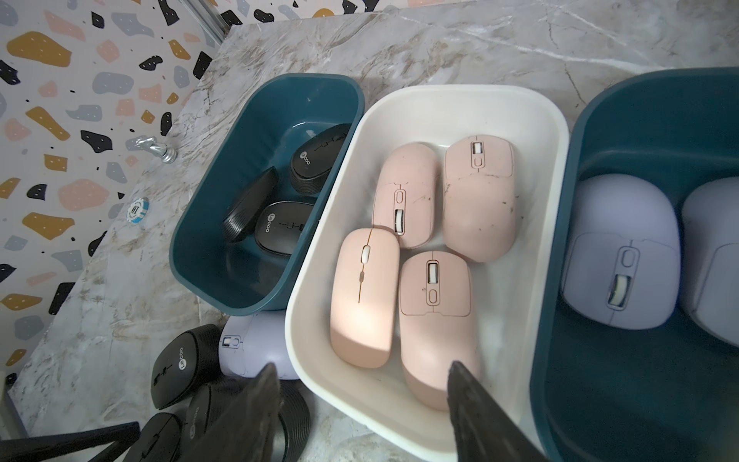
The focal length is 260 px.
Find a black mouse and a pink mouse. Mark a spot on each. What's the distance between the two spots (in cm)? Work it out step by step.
Black mouse: pixel (314, 158), depth ≈ 29.0 cm
Pink mouse: pixel (435, 295), depth ≈ 19.4 cm
Gap across the image ≈ 16.3 cm
Depth gap = 29.0 − 19.4 = 9.6 cm
Total distance = √(gap across the image² + depth gap²) = √(16.3² + 9.6²) = 18.9 cm
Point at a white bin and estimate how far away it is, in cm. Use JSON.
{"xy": [432, 114], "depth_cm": 24.6}
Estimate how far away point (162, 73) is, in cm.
52.0
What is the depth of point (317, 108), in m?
0.328
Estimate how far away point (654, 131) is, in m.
0.190
